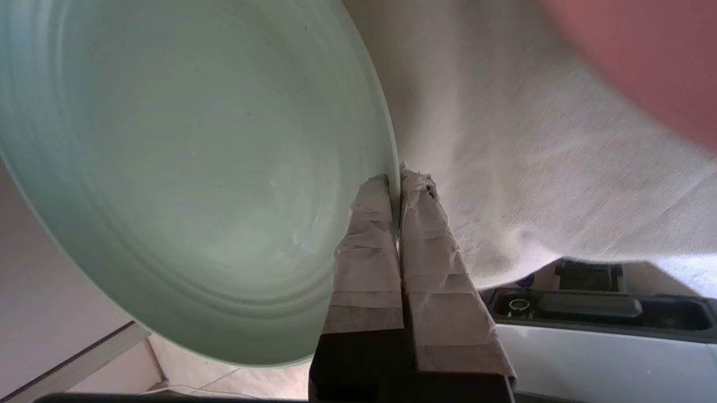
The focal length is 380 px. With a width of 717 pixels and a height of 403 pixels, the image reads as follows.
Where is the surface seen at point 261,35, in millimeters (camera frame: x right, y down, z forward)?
(-36, -61, 139)

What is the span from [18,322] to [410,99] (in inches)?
9.61

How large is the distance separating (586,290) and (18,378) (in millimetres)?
536

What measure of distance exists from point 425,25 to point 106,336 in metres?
0.269

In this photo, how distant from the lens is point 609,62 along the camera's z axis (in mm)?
81

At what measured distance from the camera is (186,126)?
0.178 meters

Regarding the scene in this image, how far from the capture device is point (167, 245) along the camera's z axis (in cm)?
20.6

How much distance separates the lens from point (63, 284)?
0.744ft

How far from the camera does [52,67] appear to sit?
16.7 cm

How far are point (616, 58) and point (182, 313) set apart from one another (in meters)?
0.212

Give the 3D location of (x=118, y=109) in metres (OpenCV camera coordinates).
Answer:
(-0.114, -0.044, 0.179)

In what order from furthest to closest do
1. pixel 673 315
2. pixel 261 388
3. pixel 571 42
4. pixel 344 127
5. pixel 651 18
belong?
pixel 261 388
pixel 673 315
pixel 344 127
pixel 571 42
pixel 651 18

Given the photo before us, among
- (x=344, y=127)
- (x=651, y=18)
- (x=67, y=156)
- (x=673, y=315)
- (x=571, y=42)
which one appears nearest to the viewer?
(x=651, y=18)

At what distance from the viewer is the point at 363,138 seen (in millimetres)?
134

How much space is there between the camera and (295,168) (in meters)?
0.164

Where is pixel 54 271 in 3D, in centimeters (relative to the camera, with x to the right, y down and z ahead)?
(-18.1, 4.2, 22.4)

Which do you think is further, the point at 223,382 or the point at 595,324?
the point at 223,382

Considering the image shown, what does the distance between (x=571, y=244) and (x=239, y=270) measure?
159mm

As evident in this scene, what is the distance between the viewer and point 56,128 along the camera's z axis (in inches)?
7.03

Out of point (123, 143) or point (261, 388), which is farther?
point (261, 388)

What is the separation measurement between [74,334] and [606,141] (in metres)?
0.294

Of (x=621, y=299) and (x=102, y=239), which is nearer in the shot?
(x=102, y=239)

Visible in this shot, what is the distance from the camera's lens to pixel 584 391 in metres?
0.392
